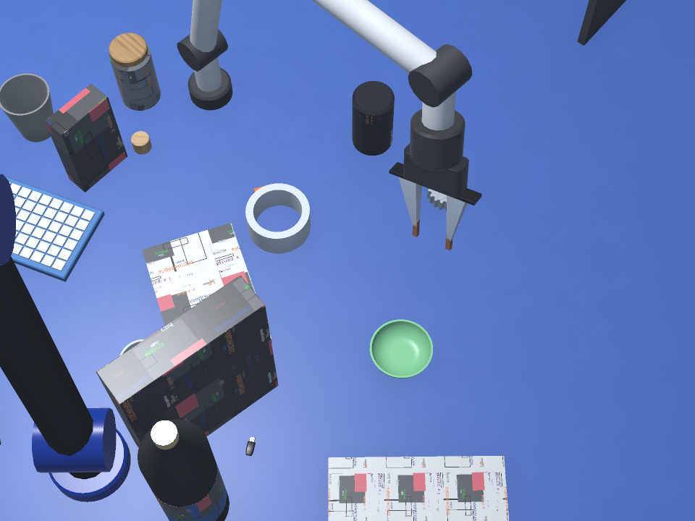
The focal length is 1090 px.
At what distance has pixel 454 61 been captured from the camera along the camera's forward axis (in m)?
1.357

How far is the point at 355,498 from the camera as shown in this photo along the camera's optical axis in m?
1.502

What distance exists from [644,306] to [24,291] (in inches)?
37.53

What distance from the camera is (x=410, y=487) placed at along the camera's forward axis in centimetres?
150.9

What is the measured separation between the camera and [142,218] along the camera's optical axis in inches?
68.72

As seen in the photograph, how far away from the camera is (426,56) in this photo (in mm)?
1360

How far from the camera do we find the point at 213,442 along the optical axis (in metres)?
1.571

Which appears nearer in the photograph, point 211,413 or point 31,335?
point 31,335

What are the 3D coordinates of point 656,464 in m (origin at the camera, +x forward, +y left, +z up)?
(1.553, -0.439, -0.289)

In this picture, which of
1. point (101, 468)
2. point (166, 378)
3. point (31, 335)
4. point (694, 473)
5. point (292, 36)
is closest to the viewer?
point (31, 335)

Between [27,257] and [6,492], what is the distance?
0.367 meters

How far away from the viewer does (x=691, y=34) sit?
1.914 metres

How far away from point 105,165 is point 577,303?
2.556 feet

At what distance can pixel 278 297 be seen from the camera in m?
1.679

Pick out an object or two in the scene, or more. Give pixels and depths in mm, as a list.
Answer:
- box (87, 137): 1678 mm

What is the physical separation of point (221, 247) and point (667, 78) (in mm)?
817

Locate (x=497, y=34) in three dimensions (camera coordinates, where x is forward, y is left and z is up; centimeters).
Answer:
(191.6, -26.3, 39.6)

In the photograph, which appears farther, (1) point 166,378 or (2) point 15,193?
(2) point 15,193
